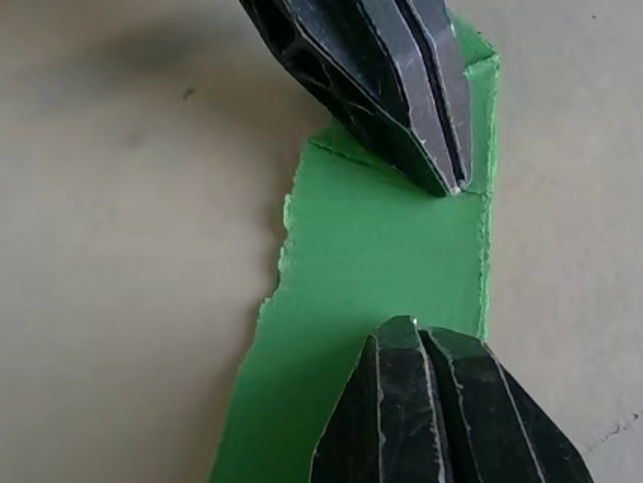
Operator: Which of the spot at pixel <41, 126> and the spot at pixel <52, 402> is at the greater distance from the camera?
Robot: The spot at pixel <41, 126>.
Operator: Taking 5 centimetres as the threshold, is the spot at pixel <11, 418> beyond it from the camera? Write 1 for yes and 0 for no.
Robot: 1
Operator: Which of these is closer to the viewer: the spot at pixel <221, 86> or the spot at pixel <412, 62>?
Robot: The spot at pixel <412, 62>.
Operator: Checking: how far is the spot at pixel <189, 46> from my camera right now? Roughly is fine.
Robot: 13 centimetres.
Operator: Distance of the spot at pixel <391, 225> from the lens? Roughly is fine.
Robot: 12 centimetres.
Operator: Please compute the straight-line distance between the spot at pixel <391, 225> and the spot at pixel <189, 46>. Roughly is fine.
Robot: 6 centimetres.
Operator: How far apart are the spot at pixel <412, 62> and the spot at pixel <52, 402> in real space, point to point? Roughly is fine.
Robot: 8 centimetres.
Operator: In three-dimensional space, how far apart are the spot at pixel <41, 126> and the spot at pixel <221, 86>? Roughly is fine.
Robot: 4 centimetres.
